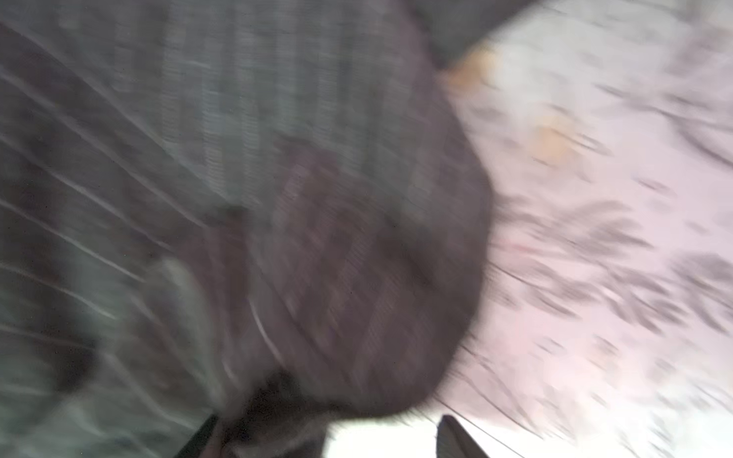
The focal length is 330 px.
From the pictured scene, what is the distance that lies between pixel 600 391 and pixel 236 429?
0.119m

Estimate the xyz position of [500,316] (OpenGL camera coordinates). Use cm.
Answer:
(4.5, -2.8, -11.9)

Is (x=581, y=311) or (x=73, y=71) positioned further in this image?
(x=581, y=311)

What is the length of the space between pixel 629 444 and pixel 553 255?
0.067 m

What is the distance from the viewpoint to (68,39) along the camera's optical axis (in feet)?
0.244

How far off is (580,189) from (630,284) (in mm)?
34

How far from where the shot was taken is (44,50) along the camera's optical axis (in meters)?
0.072

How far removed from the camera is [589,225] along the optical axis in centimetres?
11.7

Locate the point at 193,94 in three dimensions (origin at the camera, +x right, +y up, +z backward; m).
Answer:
(-0.047, 0.034, -0.087)

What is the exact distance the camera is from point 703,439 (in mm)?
120

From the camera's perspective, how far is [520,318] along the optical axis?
4.67 inches

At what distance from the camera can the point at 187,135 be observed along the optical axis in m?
0.089

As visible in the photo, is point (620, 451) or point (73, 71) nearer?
point (73, 71)

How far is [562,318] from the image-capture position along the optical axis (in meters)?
0.118

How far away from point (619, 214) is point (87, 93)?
0.156 metres

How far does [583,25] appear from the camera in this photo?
113 mm

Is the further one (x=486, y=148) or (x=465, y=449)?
(x=486, y=148)

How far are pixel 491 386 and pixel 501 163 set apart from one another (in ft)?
0.236

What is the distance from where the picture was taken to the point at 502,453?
0.122m

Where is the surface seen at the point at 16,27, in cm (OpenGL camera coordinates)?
(-7.9, 4.2, -6.9)

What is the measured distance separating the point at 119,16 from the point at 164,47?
11 mm
